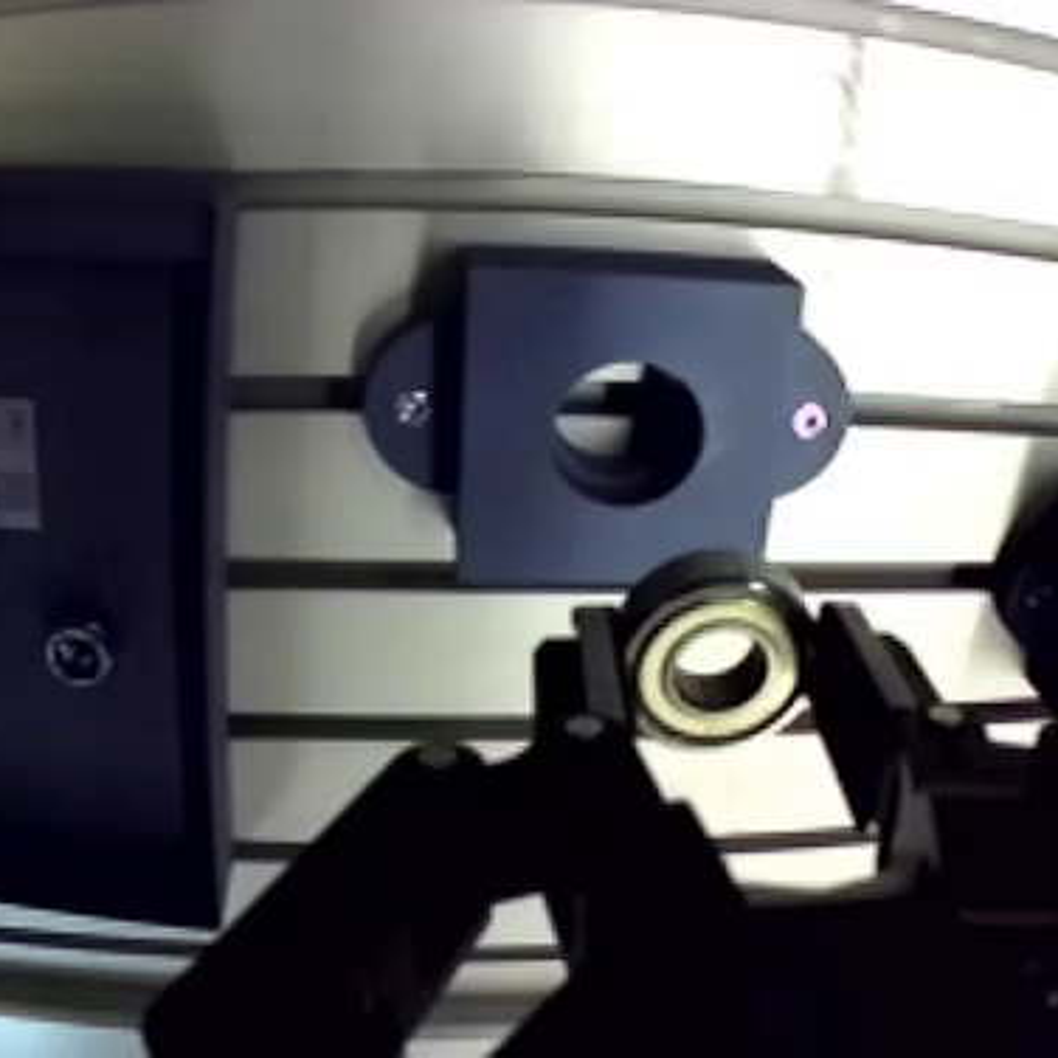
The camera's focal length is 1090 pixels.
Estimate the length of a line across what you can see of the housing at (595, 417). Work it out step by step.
Real size ≈ 11.9 cm
Endpoints: (364, 417), (851, 417)
Size in the image = 851 − 364 = 487 px
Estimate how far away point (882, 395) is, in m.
0.276
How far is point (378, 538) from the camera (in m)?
0.275
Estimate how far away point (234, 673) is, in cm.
29.1
